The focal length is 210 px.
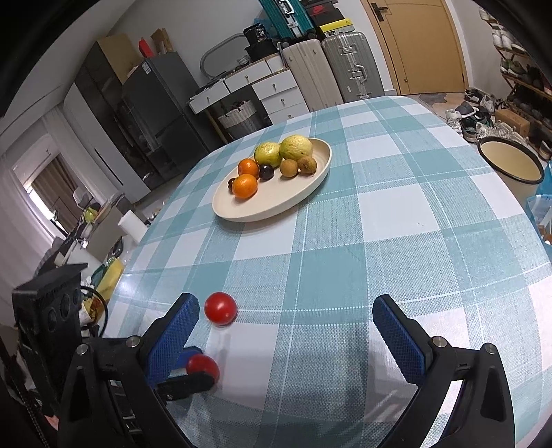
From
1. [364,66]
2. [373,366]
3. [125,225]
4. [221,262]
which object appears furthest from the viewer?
[364,66]

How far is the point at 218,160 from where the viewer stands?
57.8cm

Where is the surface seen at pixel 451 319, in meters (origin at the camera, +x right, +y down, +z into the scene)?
(0.125, 0.062, 0.115)

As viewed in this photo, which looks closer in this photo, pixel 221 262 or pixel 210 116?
pixel 221 262

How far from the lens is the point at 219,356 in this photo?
0.579 feet

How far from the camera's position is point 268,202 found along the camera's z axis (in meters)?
0.304

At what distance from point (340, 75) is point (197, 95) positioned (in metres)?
1.510

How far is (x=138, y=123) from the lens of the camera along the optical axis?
6.639ft

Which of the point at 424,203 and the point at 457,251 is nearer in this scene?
the point at 457,251

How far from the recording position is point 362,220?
0.216 meters

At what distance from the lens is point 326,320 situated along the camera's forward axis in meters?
0.163

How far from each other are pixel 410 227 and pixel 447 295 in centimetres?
8.0

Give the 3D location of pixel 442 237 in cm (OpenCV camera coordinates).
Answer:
(14.7, 0.0, 15.9)

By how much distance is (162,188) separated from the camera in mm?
2930

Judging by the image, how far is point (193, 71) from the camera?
74.69 inches

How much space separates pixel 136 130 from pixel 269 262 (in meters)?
3.211

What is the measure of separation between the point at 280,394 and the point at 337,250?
14.3 centimetres

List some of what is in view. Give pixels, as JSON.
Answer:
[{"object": "basin", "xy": [511, 165]}]
